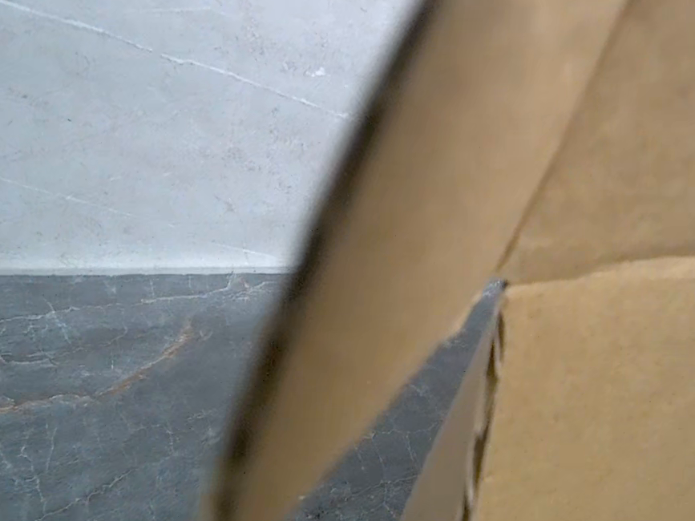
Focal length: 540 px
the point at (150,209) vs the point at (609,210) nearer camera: The point at (609,210)
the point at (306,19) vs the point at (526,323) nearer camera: The point at (526,323)
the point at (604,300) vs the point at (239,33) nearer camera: The point at (604,300)
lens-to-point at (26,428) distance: 0.291 m
